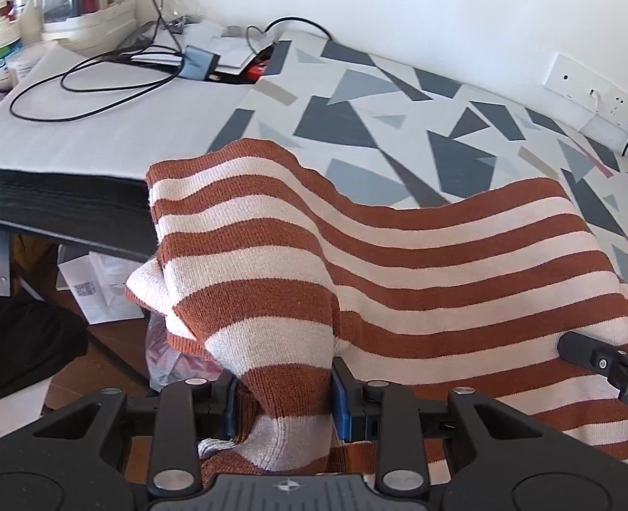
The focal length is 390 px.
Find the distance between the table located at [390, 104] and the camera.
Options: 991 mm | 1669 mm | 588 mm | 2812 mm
588 mm
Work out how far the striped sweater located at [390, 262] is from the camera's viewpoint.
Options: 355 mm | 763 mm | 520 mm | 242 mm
242 mm
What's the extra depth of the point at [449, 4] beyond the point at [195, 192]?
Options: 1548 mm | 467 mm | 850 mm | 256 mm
467 mm
